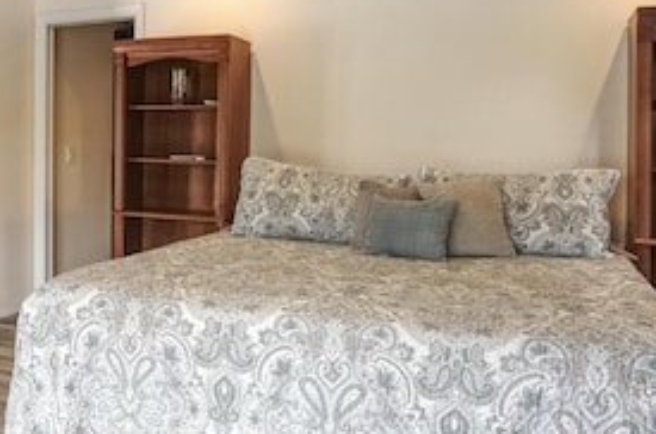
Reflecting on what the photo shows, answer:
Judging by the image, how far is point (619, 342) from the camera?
192 centimetres

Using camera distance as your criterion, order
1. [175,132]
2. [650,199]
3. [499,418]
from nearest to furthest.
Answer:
[499,418], [650,199], [175,132]

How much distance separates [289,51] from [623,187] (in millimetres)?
1936

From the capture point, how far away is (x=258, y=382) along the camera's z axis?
206 centimetres

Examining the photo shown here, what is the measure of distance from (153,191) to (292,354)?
107 inches

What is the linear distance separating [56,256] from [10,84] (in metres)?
1.31

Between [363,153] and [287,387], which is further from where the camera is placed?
[363,153]

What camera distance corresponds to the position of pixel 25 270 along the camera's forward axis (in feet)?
15.2

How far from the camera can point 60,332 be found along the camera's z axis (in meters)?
2.23

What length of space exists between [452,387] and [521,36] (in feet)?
8.03

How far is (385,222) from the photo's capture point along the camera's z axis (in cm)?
312

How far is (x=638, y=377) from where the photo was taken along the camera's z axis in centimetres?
187

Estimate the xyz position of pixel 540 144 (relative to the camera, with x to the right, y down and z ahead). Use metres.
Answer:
(1.08, -0.40, 3.83)

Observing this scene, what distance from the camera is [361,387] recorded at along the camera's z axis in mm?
1993

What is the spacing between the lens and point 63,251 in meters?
5.02

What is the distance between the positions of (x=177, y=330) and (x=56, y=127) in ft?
10.6

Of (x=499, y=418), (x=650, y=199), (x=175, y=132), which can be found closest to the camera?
(x=499, y=418)

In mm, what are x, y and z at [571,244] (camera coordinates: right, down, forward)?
(1032, 105, 3254)

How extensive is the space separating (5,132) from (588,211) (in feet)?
11.7

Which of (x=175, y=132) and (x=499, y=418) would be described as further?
(x=175, y=132)

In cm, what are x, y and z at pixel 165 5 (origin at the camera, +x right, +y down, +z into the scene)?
(-110, -142, 430)

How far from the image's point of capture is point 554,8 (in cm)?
376

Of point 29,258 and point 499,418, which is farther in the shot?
point 29,258
